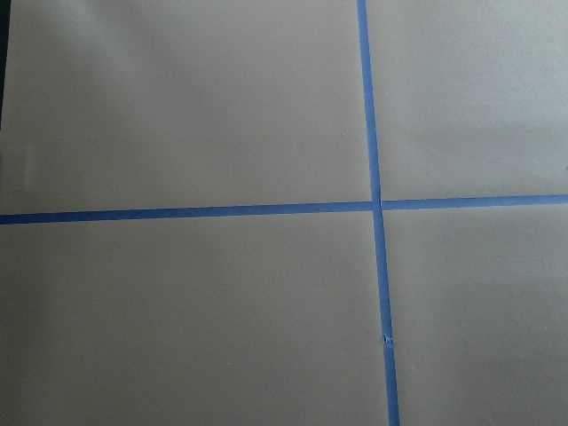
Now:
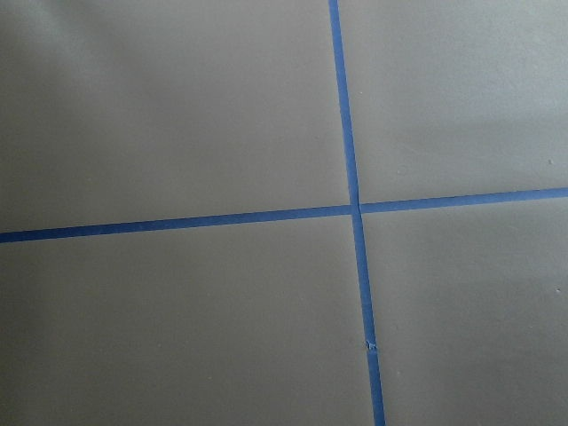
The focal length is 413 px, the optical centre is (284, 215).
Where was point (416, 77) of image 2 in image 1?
[440, 81]
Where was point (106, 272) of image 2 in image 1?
[131, 256]
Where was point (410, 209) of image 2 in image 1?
[430, 207]
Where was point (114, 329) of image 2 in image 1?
[137, 312]
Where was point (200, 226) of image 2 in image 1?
[224, 216]
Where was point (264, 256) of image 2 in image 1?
[285, 248]
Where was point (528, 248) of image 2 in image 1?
[544, 250]
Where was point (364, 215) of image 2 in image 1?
[385, 211]
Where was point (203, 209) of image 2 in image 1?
[228, 199]
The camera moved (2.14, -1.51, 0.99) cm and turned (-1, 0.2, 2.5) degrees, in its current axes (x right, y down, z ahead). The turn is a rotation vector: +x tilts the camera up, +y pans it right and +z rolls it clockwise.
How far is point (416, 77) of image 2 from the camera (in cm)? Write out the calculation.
Match in image 1: (440, 81)
Lens distortion: small
With the camera's turn undone = (440, 81) rotated by (1, -0.2, -2.5) degrees = (433, 66)
Parallax in x = 433 - 416 = 17 px
Pixels from centre = 433 - 284 = 149 px
Depth = (focal length * move right - pixels from centre * move ahead) / parallax = (413 * 2.14 - 149 * 0.99) / 17 = (883.82 - 147.51) / 17 = 736.31 / 17 = 43.3 cm
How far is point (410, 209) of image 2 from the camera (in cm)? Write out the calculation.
Match in image 1: (430, 207)
Lens distortion: small
With the camera's turn undone = (430, 207) rotated by (1, -0.2, -2.5) degrees = (428, 193)
Parallax in x = 428 - 410 = 18 px
Pixels from centre = 428 - 284 = 144 px
Depth = (focal length * move right - pixels from centre * move ahead) / parallax = (413 * 2.14 - 144 * 0.99) / 18 = (883.82 - 142.56) / 18 = 741.26 / 18 = 41.2 cm
